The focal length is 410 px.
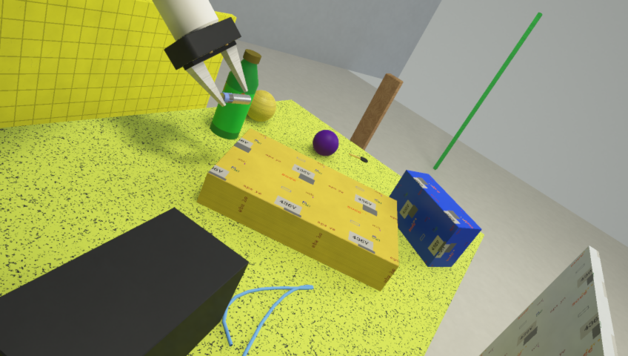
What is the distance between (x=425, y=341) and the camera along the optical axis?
1.805ft

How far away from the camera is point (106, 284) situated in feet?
1.014

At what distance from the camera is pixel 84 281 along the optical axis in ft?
0.996

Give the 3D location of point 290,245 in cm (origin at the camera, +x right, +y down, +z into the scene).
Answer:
(-3.3, 9.5, 58.6)

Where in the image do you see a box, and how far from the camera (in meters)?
(432, 219), 0.709 meters

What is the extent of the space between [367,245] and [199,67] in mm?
336

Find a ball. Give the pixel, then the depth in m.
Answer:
(262, 106), 0.854 m

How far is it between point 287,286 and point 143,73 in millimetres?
742

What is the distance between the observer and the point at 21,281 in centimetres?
38.1

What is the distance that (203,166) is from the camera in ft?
2.178

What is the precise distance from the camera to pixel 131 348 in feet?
0.912

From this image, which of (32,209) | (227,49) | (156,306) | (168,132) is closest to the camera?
(156,306)

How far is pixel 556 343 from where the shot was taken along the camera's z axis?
0.655 meters

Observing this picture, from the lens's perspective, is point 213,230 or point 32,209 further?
point 213,230

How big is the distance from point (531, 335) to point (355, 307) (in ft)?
1.452

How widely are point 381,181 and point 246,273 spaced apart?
481mm

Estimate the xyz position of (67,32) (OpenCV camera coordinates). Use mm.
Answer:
(-484, -285, 809)

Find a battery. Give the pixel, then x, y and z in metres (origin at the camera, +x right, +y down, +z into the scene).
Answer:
[235,98], at (-0.113, -0.115, 0.596)

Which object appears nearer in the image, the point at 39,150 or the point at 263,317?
the point at 263,317

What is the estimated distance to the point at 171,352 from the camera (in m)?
0.336
